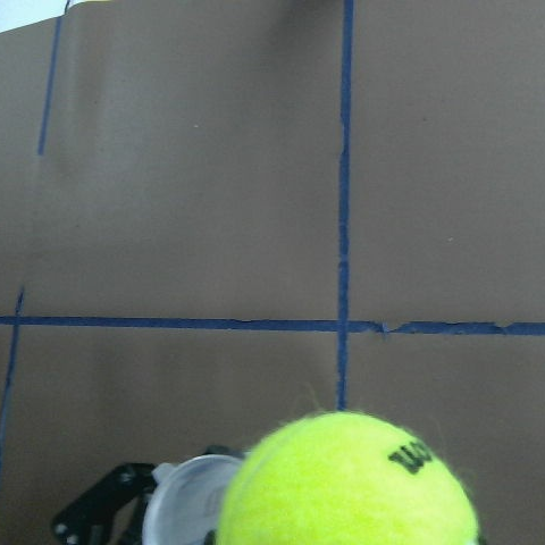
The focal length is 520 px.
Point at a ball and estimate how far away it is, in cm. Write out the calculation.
Location: (335, 477)
Edges: (234, 478), (455, 478)
Apparent size = 455 − 234 = 221 px
True size ≈ 6.3 cm
Distance from the camera = focal length × true size / apparent size = 520 × 6.3 / 221 = 14.8 cm
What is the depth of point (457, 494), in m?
0.142
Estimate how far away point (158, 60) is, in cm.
60.8
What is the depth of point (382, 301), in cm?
45.4
